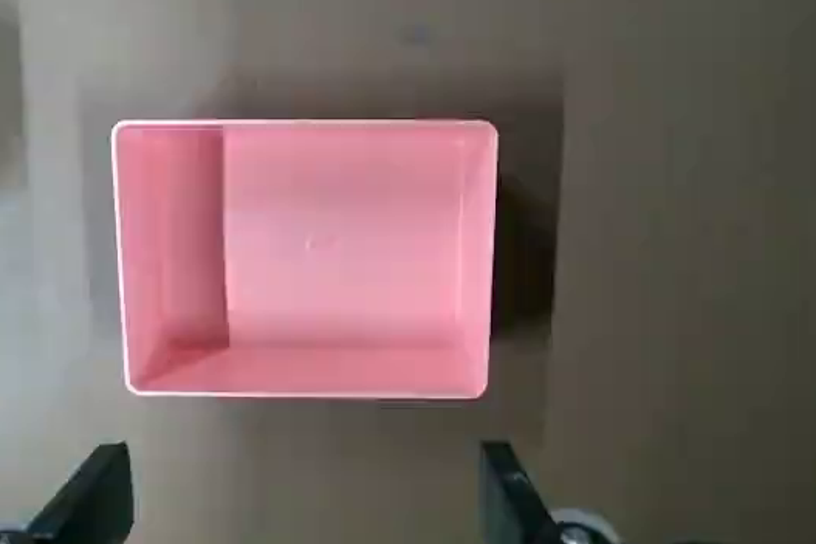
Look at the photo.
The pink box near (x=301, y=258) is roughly 32.0 cm across.
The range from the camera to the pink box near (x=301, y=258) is 60.7 cm.
